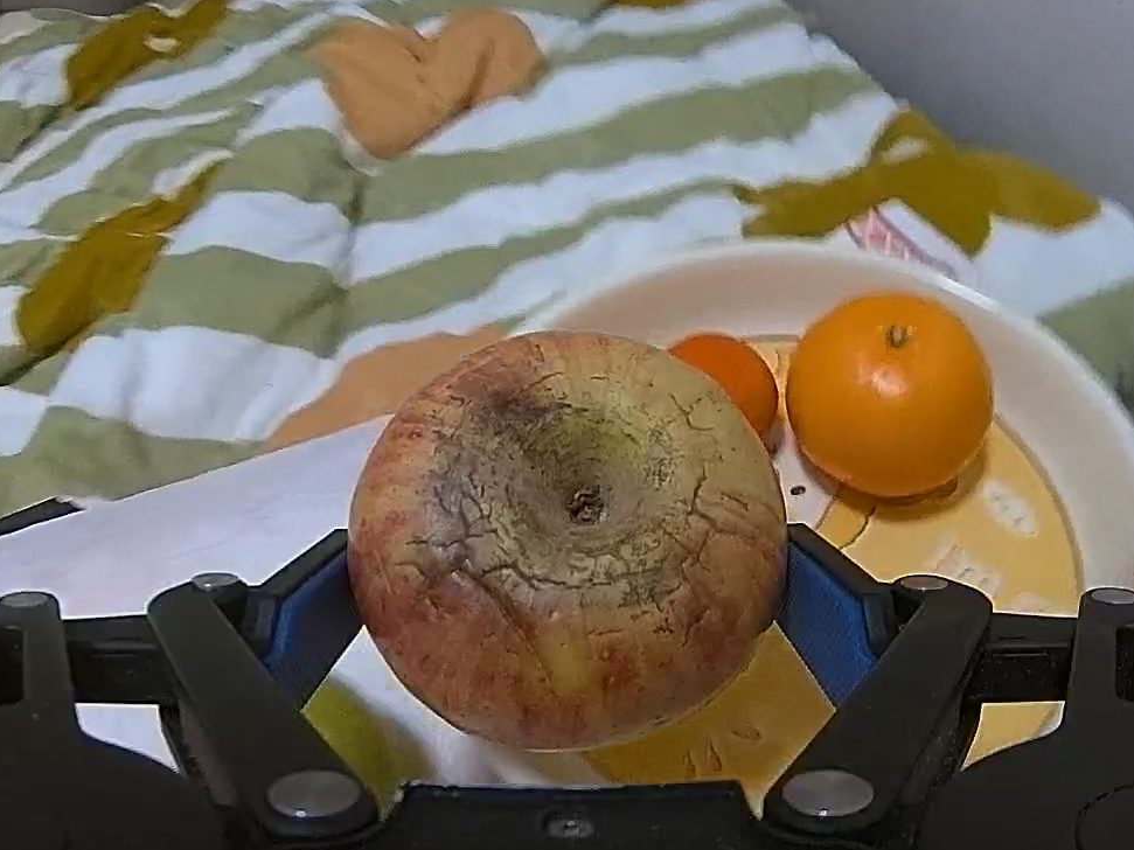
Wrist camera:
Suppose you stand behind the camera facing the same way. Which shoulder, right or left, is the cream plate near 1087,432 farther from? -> Left.
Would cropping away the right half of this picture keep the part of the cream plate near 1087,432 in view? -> No.
